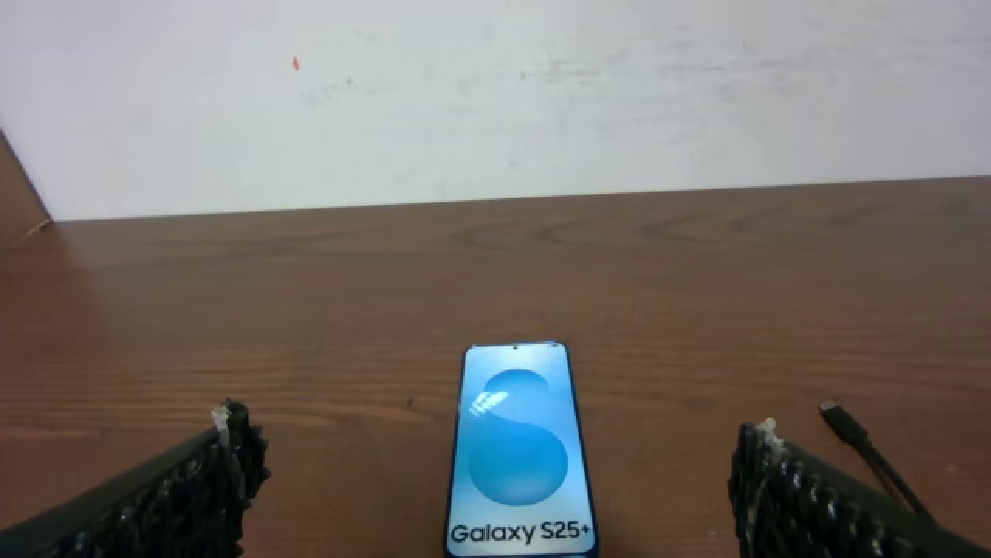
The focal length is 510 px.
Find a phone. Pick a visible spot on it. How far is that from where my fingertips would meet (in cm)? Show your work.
Where the fingertips would meet: pixel (494, 457), depth ≈ 9.5 cm
Phone: pixel (521, 510), depth ≈ 25.4 cm
Ahead = object depth - fingertip depth = 25.4 - 9.5 = 15.9 cm
Right of the fingertips ≈ 1.2 cm
Down from the fingertips ≈ 8.3 cm
Total distance = √(ahead² + right² + down²) = √(15.9² + 1.2² + 8.3²) = 18.0 cm
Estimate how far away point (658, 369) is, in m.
0.350
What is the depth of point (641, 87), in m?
0.551
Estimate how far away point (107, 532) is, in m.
0.063
